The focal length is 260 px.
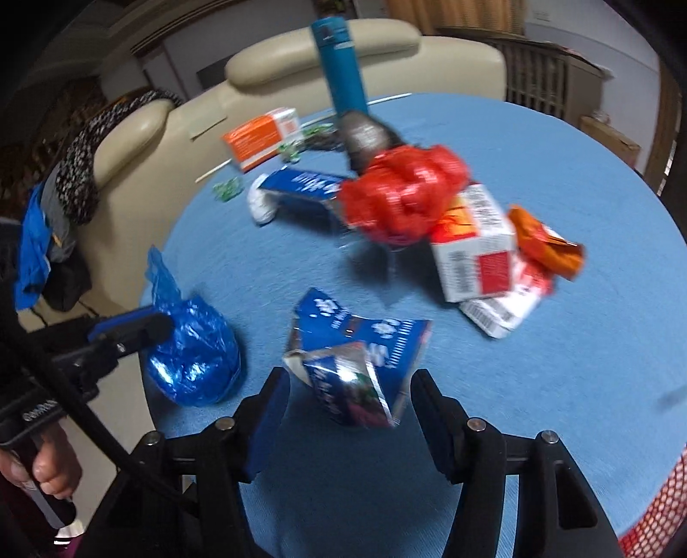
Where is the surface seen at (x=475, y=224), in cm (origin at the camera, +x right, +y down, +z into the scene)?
(6.7, -4.1, 12.3)

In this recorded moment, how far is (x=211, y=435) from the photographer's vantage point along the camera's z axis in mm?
70

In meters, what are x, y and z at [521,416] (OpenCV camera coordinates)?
(0.102, 0.067, 0.120)

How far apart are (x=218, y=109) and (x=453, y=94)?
59.6 centimetres

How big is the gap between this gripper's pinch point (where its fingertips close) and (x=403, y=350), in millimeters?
40

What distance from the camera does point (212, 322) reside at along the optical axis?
0.484 feet

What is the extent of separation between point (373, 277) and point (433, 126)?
1.118 ft

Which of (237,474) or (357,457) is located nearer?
(237,474)

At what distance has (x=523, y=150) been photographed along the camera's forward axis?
27.5cm

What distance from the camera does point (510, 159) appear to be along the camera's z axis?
0.27m

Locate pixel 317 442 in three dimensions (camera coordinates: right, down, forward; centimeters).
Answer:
(-1.8, 8.3, 14.1)

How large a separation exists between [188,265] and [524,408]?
0.35 m

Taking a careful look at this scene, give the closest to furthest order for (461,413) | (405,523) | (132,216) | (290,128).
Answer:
(461,413) → (405,523) → (290,128) → (132,216)

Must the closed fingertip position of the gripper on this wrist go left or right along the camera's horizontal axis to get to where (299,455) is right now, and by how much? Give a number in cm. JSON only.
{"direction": "left", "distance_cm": 3.0}

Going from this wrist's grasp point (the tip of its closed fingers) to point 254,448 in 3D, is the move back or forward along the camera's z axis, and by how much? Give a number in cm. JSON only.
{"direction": "back", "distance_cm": 5.8}

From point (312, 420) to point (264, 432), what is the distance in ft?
0.24

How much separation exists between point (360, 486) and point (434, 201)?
0.507ft

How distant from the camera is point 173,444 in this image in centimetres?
6.6

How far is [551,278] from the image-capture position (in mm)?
144

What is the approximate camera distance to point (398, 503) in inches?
4.39

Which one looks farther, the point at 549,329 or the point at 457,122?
the point at 457,122

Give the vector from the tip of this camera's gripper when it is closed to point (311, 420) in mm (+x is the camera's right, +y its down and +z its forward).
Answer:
(-23, 35, 21)

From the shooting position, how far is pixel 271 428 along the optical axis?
3.43 inches

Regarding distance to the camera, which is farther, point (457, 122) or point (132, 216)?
point (132, 216)

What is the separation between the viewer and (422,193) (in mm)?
111

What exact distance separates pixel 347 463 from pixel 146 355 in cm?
14.2

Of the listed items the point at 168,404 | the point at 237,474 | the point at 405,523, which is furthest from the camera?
the point at 168,404
